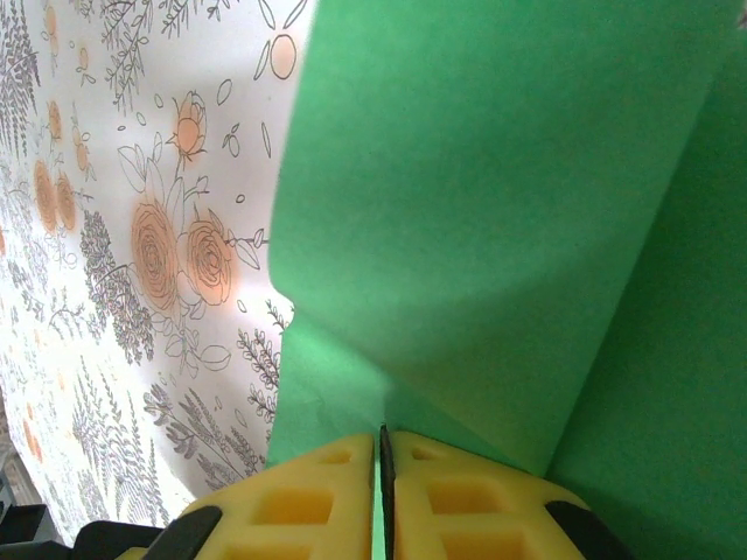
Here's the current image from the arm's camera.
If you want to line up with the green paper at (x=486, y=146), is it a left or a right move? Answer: right
